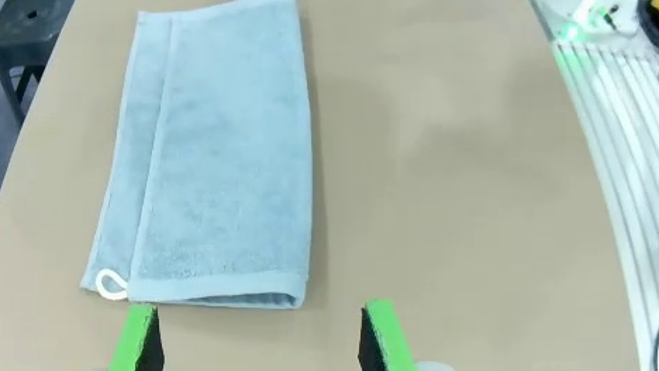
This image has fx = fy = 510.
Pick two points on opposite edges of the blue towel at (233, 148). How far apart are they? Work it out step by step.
Actual size ≈ 18.5 cm
Opposite edges: (116, 142), (310, 152)
Size in the image = sqrt((310 - 116)^2 + (152 - 142)^2) = 194 px
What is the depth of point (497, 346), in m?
0.37
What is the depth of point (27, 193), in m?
0.46
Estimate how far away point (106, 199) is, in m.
0.45
